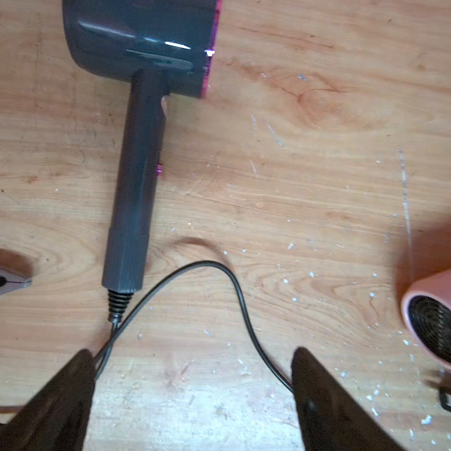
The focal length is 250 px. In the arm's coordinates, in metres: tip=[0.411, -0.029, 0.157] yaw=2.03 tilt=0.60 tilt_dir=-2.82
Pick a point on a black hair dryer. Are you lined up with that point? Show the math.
Black hair dryer: pixel (145, 43)
Going straight down, the gripper lands at: (176, 296)
Error right in the image: about -0.027 m
Error up in the image: about 0.176 m
Image right, in the arm's axes = (cos(yaw), sin(yaw)) = (cos(2.03), sin(2.03)) = (-0.443, 0.896)
Image up, in the arm's axes = (-sin(yaw), cos(yaw)) = (-0.896, -0.443)
Move = error right * image right + error up * image up = -0.027 * (-0.443, 0.896) + 0.176 * (-0.896, -0.443) = (-0.146, -0.102) m
Target = tip + move = (0.411, -0.029) + (-0.146, -0.102) = (0.265, -0.131) m
Length of the move = sqrt((-0.146)^2 + (-0.102)^2) = 0.178 m
Lined up (within 0.02 m)? 0.178 >= 0.02, so no
